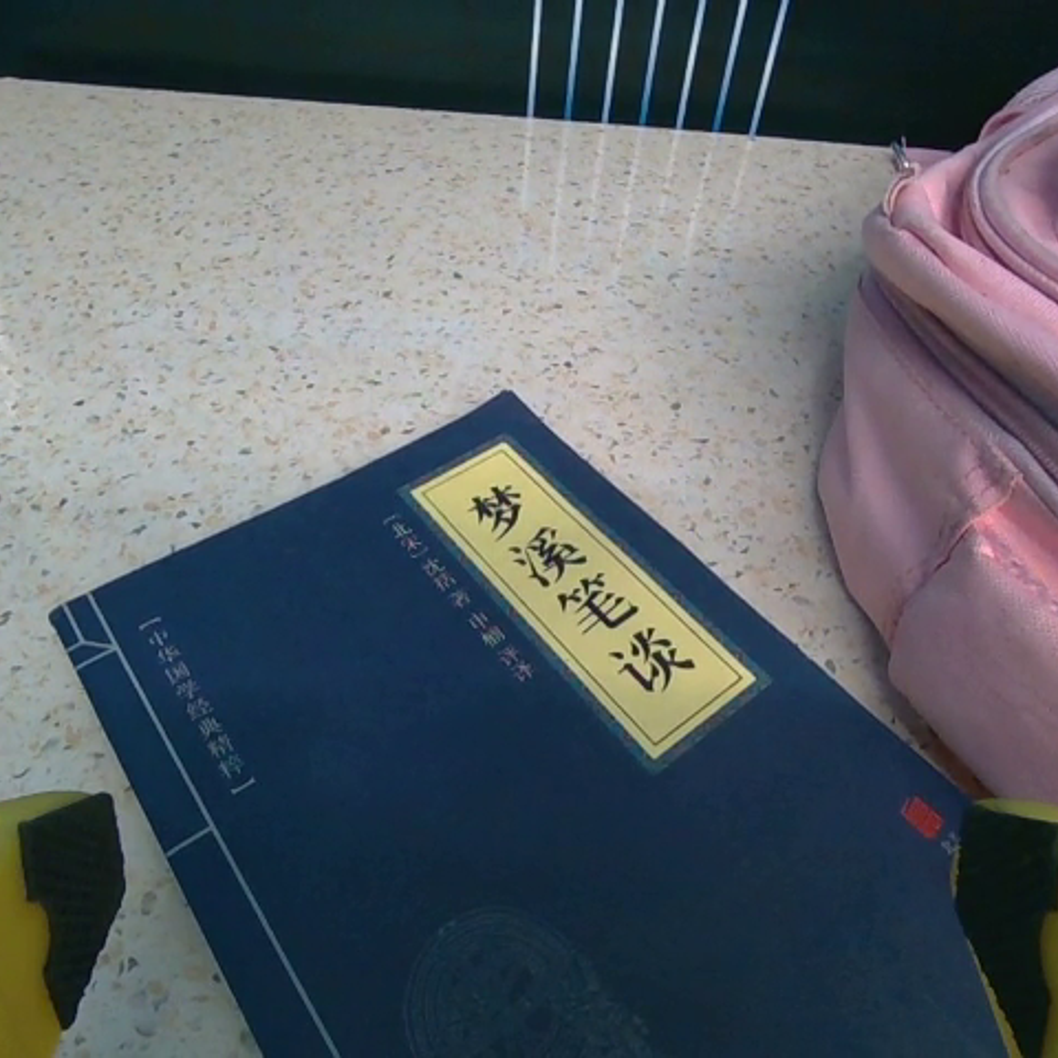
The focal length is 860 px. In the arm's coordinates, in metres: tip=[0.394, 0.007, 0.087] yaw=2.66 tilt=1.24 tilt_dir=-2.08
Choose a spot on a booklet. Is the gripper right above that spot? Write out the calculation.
Booklet: pixel (541, 816)
Where the gripper would land: (496, 1020)
Gap right in the image: about 0.007 m
Gap up in the image: about 0.035 m
Image right, in the arm's axes = (cos(yaw), sin(yaw)) = (cos(2.66), sin(2.66)) = (-0.886, 0.463)
Image up, in the arm's axes = (-sin(yaw), cos(yaw)) = (-0.463, -0.886)
Move = gap right * image right + gap up * image up = 0.007 * (-0.886, 0.463) + 0.035 * (-0.463, -0.886) = (-0.022, -0.028) m
Goal = tip + move = (0.394, 0.007) + (-0.022, -0.028) = (0.372, -0.021) m
Distance to move = sqrt((-0.022)^2 + (-0.028)^2) = 0.036 m
Lined up (within 0.02 m)? 0.036 >= 0.02, so no
